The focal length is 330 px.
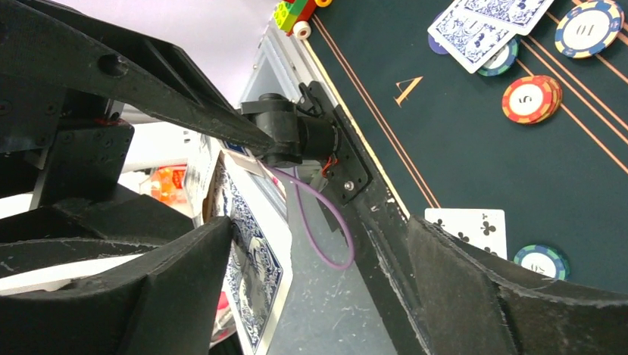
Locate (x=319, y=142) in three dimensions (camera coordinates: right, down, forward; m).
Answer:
(0.008, -0.048, 0.458)

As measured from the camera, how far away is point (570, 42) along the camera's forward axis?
0.252 m

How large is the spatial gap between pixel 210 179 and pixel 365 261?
1.104ft

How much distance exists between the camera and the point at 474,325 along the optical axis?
85 mm

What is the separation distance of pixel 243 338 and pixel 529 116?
287 millimetres

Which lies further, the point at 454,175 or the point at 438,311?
the point at 454,175

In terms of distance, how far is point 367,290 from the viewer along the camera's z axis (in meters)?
0.449

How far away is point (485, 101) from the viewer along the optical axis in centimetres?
32.1

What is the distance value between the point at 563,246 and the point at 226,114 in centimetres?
29.3

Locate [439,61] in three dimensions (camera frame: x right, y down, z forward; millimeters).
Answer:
(140, -128, 361)

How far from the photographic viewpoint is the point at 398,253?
411mm

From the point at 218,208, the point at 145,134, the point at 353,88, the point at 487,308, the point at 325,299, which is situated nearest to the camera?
the point at 487,308

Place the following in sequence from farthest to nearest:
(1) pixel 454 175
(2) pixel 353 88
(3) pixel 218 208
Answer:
(2) pixel 353 88 > (1) pixel 454 175 > (3) pixel 218 208

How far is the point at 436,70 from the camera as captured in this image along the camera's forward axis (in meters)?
0.364

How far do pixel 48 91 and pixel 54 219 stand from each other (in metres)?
0.059

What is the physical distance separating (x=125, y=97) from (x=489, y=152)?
12.28 inches

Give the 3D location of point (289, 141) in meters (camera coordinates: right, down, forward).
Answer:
(-0.029, -0.044, 0.403)

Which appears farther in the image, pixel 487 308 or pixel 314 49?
pixel 314 49

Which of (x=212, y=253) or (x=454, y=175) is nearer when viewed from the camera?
(x=212, y=253)

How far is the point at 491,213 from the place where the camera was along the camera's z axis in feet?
1.048

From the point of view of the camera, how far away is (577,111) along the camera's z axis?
26.3cm

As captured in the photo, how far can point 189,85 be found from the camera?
0.172 metres

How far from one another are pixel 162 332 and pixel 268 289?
3.6cm
